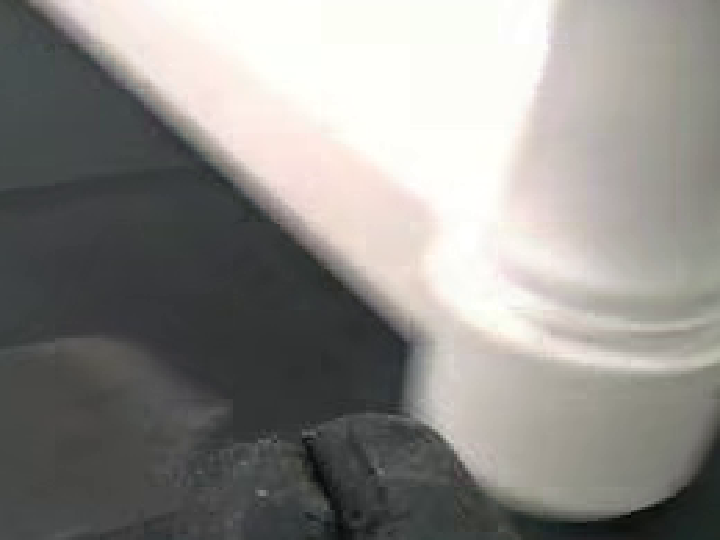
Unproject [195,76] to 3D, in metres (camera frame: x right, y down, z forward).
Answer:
(-0.043, -0.049, 0.289)

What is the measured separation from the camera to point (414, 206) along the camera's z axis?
22.2 cm

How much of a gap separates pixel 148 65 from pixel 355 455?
9.72 inches

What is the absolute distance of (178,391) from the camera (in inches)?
7.95

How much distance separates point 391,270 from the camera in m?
0.230

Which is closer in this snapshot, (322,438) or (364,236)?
(322,438)

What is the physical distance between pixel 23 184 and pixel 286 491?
0.676 feet

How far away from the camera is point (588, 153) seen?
0.160 m

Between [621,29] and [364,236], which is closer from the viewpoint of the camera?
[621,29]

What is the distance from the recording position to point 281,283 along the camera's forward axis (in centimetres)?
23.6

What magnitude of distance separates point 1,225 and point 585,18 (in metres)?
0.146

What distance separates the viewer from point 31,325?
0.213 m

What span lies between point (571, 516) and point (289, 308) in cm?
7.5

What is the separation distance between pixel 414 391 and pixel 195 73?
120 millimetres

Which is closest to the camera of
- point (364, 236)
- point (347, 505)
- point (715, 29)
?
point (347, 505)

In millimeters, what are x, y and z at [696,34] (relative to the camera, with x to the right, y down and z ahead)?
(40, -28, 142)

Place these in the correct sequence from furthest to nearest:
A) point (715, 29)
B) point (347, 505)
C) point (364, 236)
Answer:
point (364, 236) → point (715, 29) → point (347, 505)

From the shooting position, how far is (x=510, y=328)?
0.170 metres

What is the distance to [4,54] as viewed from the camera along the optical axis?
0.326 m

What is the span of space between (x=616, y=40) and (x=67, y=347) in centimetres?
11.5

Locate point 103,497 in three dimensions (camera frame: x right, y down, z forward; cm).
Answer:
(-4.2, 3.7, 17.6)

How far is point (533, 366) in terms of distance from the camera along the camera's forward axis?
0.169 metres
